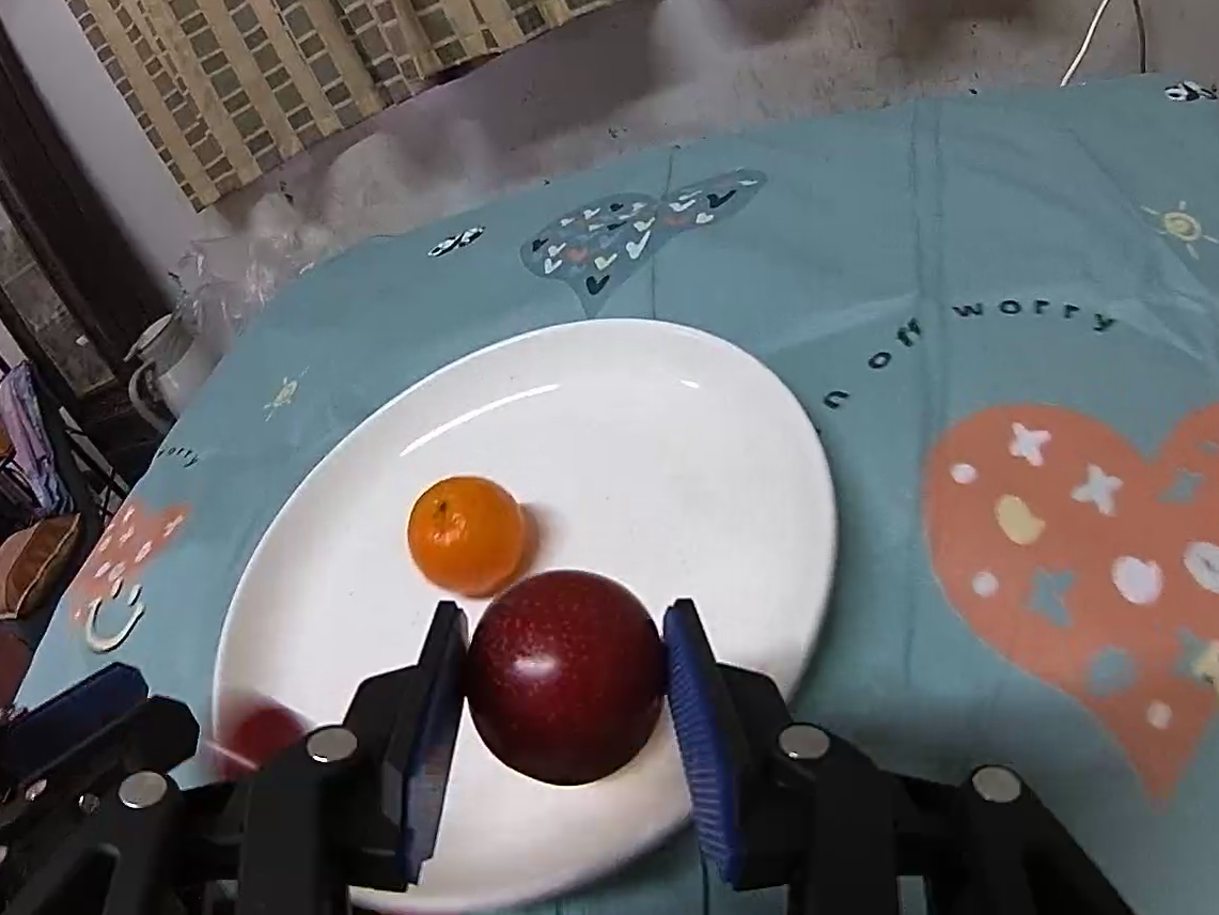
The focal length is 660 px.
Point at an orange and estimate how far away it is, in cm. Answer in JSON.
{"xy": [463, 524], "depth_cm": 23.4}
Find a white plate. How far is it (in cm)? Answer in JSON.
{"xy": [665, 462], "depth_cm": 25.6}
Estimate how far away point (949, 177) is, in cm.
29.5
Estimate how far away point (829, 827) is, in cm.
6.0
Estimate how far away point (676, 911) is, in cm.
14.4
